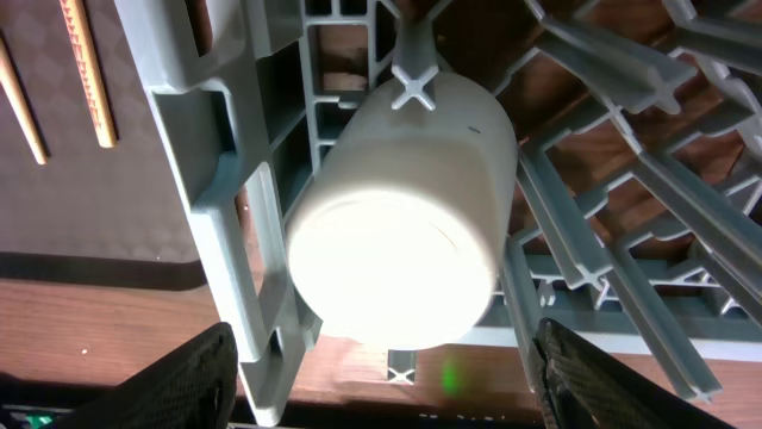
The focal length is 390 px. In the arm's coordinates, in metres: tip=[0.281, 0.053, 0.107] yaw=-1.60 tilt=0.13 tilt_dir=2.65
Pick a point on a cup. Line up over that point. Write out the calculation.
Cup: pixel (399, 215)
Where the gripper would land: (381, 300)
Gap right in the image ≈ 0.004 m
Gap up in the image ≈ 0.029 m
Image right, in the arm's axes = (cos(yaw), sin(yaw)) = (cos(-1.60), sin(-1.60)) = (-0.029, -1.000)
Image up, in the arm's axes = (-sin(yaw), cos(yaw)) = (1.000, -0.029)
Move = gap right × image right + gap up × image up = 0.004 × (-0.029, -1.000) + 0.029 × (1.000, -0.029) = (0.029, -0.005) m
New position = tip + move = (0.281, 0.053) + (0.029, -0.005) = (0.310, 0.048) m
Length of the move = √(0.029² + (-0.005)²) = 0.029 m
Lined up before moving (within 0.02 m)? 0.029 ≥ 0.02, so no
